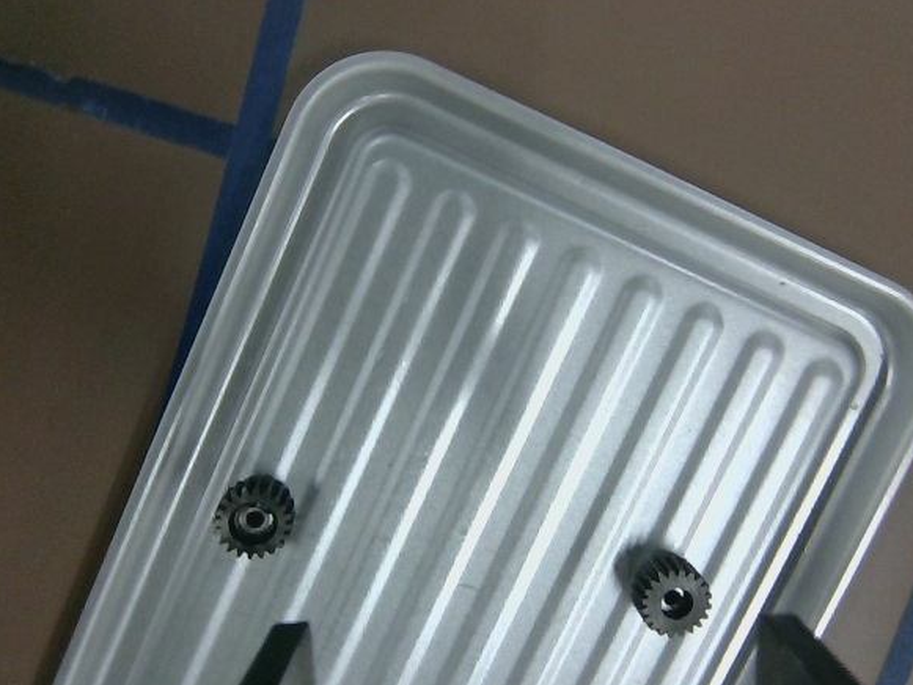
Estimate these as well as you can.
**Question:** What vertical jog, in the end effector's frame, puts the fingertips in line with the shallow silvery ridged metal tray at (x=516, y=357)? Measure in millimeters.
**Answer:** Go 57 millimeters up.

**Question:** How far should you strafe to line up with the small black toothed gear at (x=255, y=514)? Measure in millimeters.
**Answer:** Should be 77 millimeters to the left.

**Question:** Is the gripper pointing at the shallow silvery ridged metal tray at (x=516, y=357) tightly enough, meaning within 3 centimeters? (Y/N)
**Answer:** N

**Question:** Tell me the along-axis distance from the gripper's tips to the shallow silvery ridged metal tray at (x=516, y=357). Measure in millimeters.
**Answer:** About 64 millimeters, forward only.

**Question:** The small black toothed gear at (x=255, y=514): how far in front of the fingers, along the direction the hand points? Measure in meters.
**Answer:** About 0.053 meters.

